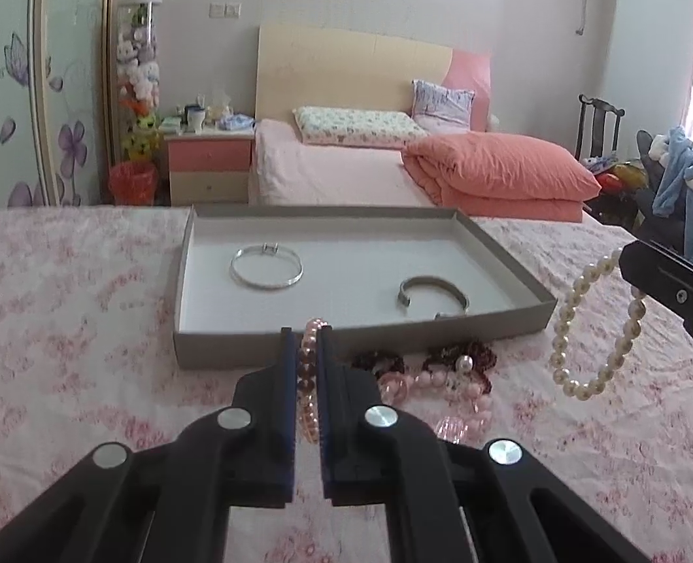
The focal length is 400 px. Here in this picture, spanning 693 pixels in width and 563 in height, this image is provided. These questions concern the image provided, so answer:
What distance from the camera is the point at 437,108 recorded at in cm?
215.1

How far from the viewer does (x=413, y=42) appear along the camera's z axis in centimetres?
206.2

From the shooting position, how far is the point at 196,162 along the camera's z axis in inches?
73.72

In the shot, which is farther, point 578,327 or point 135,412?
point 578,327

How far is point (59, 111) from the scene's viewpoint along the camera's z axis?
1263mm

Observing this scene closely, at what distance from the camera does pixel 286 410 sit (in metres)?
0.085

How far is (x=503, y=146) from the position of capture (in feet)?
4.444

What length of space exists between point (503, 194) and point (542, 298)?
1.049 m

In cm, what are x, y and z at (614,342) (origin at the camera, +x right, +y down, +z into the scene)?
(28.0, 6.9, 34.7)

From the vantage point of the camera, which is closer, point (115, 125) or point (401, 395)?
point (401, 395)

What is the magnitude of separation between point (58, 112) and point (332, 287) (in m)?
1.633

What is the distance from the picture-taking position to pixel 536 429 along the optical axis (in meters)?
0.255

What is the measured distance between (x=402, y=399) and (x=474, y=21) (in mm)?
2656

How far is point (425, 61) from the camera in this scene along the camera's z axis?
2.131 meters

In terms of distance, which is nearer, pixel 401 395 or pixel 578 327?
pixel 401 395

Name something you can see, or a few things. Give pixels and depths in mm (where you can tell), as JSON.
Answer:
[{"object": "small pink pearl bracelet", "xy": [307, 376]}, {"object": "thin round silver bangle", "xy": [266, 265]}, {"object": "shallow grey cardboard tray", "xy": [360, 334], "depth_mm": 280}, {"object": "chunky pink bead bracelet", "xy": [445, 391]}, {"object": "open grey metal cuff", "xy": [431, 295], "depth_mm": 380}]

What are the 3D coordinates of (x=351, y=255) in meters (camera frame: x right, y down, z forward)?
(0.005, -0.027, 0.422)

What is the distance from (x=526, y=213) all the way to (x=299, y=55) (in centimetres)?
148.2
